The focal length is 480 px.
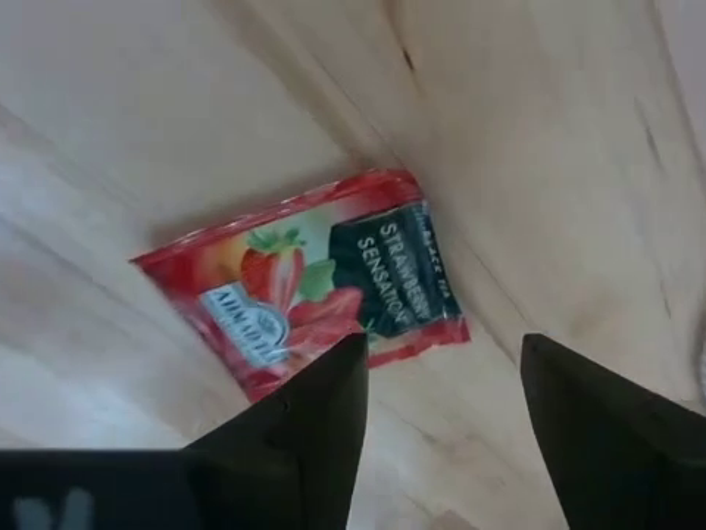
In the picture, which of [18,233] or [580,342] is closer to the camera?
[18,233]

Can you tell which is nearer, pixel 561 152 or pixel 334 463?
pixel 334 463

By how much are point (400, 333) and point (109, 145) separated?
9.1 cm

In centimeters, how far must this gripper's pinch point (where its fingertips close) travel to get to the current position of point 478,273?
3.5

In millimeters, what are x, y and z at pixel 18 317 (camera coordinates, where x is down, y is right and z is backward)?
(15, -96, -146)

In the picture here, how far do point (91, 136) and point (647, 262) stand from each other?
0.489 ft

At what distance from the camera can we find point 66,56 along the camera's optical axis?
0.343 ft

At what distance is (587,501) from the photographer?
0.240ft

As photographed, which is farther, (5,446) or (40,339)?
(5,446)

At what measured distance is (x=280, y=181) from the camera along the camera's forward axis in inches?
4.72

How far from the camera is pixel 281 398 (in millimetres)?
75

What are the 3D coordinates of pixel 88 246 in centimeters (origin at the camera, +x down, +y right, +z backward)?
(-0.5, -6.9, -13.2)

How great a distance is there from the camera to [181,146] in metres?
0.115

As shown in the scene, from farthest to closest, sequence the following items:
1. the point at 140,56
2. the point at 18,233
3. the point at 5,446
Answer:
the point at 5,446
the point at 18,233
the point at 140,56

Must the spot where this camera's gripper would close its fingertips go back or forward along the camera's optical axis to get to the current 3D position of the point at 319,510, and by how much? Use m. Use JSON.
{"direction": "back", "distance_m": 0.039}

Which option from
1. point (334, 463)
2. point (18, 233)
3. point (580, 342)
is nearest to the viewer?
point (334, 463)

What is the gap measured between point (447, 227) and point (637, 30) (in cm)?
6.2

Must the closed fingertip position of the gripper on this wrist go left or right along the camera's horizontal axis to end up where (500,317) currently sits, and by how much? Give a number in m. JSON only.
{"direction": "right", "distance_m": 0.024}

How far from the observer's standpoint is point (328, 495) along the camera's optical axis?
0.238ft

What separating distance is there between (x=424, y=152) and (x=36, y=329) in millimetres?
124

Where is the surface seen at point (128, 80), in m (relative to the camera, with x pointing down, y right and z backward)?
(-0.039, -0.048, -0.107)

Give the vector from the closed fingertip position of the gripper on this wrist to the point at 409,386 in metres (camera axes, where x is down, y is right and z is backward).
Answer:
(0.023, -0.002, -0.056)

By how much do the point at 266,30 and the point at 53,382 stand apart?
0.432 ft

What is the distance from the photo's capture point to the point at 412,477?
196 mm

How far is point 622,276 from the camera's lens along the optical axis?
5.30 inches

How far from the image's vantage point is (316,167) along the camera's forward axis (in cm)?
11.7

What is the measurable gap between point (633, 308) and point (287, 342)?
10.8cm
